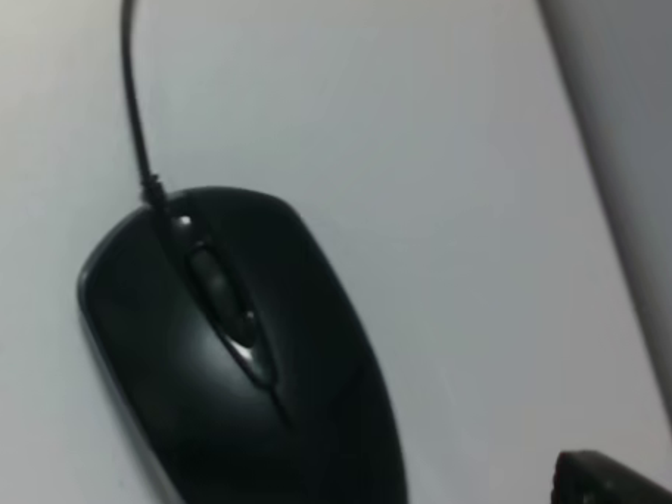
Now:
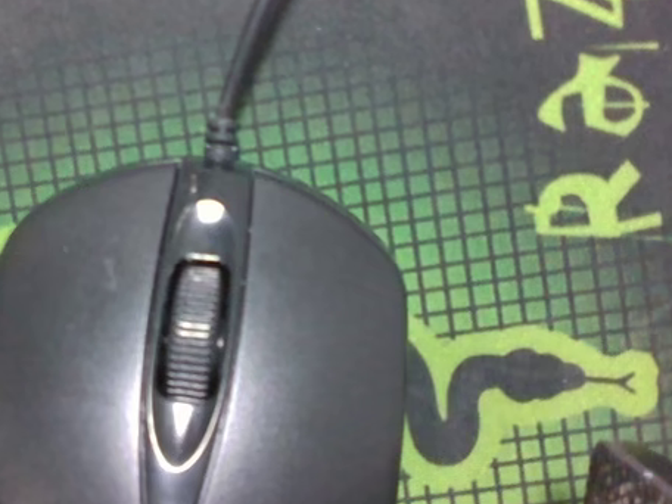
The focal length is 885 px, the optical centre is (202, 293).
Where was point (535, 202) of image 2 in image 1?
out of view
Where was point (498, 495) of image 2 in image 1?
out of view
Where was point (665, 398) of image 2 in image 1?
out of view
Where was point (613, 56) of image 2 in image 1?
out of view
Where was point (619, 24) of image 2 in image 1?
out of view
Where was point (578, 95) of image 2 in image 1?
out of view
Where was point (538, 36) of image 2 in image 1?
out of view
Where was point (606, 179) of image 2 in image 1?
out of view
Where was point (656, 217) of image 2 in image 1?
out of view
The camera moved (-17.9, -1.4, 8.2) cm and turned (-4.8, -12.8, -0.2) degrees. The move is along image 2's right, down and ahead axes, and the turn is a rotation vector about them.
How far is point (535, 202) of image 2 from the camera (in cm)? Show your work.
In image 1: out of view, so can't triangulate
Depth ≈ 13.5 cm
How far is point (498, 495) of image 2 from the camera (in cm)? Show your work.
In image 1: out of view, so can't triangulate
Depth ≈ 13.9 cm
